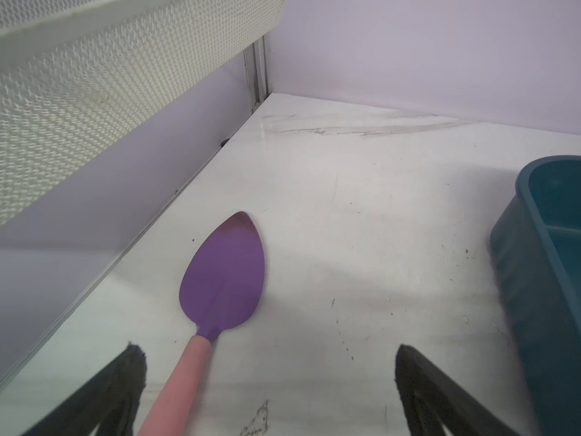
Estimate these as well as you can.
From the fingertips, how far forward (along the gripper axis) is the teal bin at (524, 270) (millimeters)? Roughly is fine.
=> It's 66 mm.
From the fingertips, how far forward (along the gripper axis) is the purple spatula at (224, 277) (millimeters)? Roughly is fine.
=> It's 111 mm.
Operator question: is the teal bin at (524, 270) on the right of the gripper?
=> yes
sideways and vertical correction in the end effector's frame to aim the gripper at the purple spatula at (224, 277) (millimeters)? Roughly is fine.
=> It's 40 mm to the left and 51 mm down.
